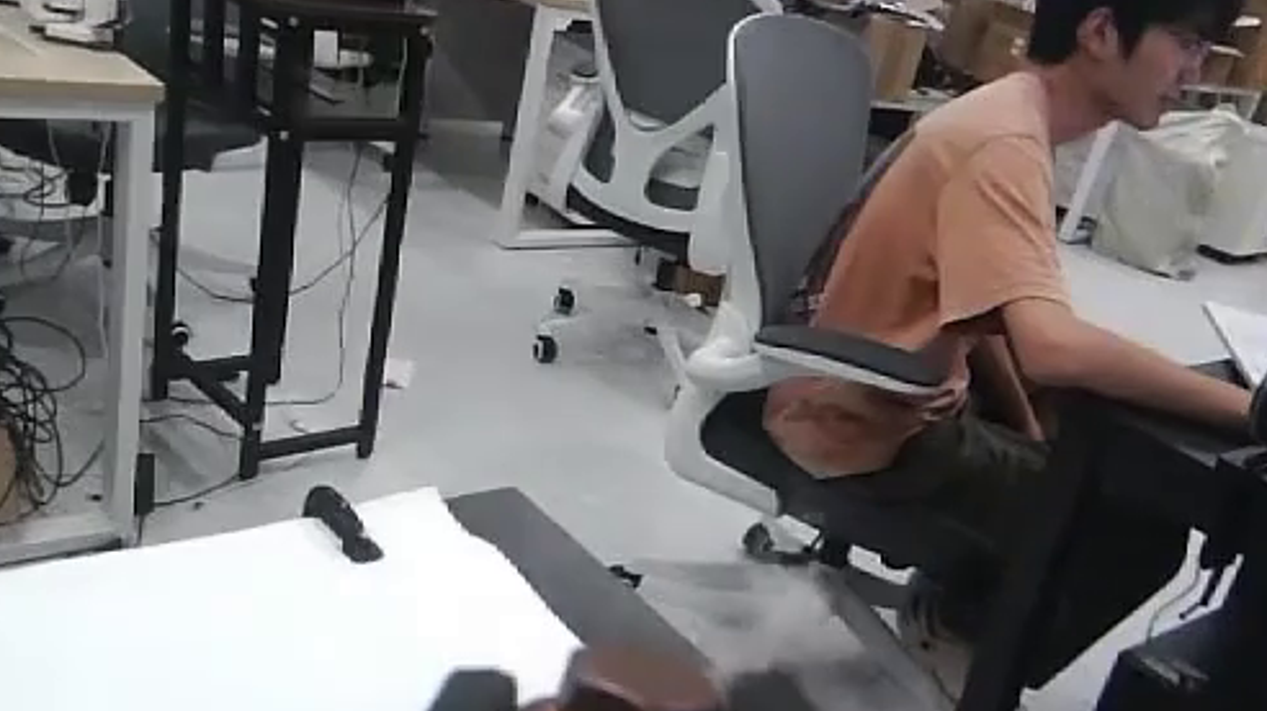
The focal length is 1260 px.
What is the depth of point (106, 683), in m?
0.653
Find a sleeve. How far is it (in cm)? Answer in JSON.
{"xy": [997, 227], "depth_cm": 149.5}
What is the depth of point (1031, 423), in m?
1.913
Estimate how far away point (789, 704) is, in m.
0.107
